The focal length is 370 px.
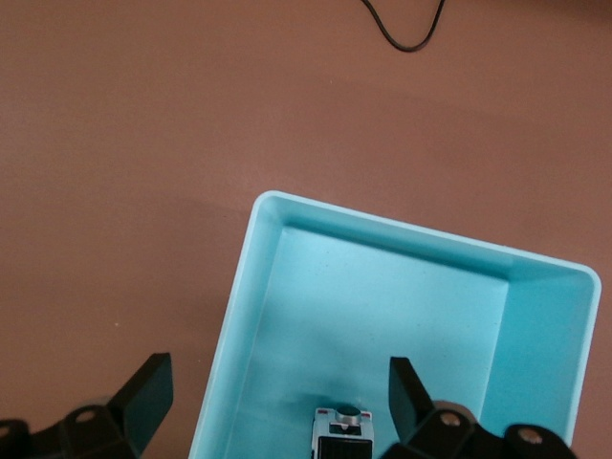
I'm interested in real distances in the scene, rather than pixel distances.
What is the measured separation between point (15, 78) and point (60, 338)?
0.27 meters

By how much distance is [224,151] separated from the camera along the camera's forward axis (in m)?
0.37

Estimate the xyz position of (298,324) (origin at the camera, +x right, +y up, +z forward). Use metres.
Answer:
(-0.009, -0.089, 0.353)

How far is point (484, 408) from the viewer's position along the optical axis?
339 millimetres

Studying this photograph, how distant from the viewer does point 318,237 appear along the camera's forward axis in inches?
14.09

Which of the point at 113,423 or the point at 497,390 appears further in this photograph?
the point at 497,390

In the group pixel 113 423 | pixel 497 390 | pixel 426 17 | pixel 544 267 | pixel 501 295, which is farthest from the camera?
pixel 426 17

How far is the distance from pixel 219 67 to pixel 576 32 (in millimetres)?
358

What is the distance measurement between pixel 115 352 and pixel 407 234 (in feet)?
0.97

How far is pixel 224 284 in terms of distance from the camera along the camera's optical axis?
0.36 m

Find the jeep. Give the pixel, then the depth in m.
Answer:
[343, 437], 0.294 m

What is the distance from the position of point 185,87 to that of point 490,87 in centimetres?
30.5

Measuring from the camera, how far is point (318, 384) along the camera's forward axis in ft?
1.14

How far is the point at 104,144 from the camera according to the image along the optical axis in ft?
1.22

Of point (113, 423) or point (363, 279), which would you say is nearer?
point (113, 423)

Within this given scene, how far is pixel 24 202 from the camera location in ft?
1.22

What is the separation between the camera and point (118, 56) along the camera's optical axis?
37.9 centimetres

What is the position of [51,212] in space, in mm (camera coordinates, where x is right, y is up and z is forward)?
(-259, 18, 369)
